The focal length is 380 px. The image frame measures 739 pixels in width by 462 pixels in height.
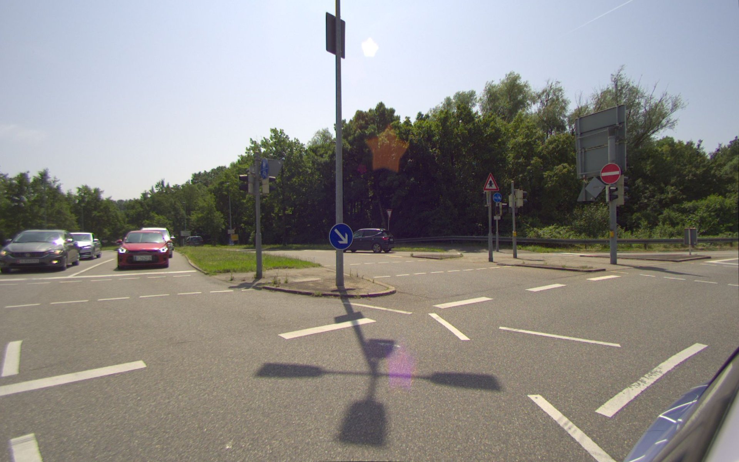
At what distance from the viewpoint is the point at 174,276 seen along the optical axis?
11.7 m

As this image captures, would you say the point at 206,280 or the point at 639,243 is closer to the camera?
the point at 206,280

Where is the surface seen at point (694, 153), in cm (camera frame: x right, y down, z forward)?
(3232, -690, 3741)

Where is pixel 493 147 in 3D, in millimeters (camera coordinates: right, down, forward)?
(10584, -6250, 31300)

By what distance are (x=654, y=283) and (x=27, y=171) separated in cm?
7885

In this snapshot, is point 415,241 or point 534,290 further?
point 415,241

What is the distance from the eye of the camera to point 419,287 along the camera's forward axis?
28.6 feet

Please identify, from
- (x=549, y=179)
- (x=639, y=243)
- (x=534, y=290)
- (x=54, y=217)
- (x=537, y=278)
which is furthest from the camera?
(x=54, y=217)

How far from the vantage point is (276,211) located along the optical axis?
47.7 metres

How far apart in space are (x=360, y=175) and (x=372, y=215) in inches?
227

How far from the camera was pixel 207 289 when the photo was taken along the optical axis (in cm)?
893

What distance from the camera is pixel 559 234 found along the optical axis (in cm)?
2526

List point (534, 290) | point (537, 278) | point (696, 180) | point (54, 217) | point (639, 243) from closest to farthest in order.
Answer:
point (534, 290)
point (537, 278)
point (639, 243)
point (696, 180)
point (54, 217)

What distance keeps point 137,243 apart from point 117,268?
3.70 ft

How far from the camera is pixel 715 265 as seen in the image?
1344 centimetres

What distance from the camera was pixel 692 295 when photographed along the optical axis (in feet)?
26.5

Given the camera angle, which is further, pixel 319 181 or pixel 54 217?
pixel 54 217

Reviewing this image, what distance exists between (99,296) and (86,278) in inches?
164

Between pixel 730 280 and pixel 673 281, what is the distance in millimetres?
1622

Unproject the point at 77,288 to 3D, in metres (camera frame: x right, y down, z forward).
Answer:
(-6.86, 1.43, 9.13)

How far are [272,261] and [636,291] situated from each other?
11064mm

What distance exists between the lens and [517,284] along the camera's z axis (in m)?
9.29

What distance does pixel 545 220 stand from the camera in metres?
31.9
